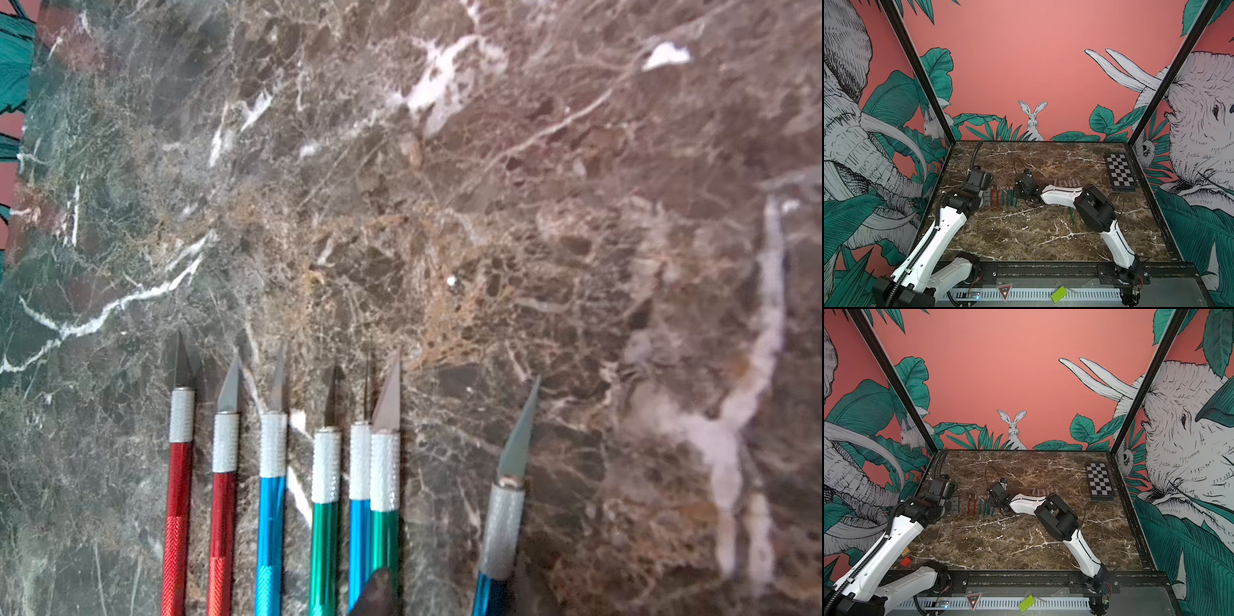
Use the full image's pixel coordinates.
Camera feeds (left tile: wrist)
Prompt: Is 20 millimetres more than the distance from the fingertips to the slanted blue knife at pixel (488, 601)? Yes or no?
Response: yes

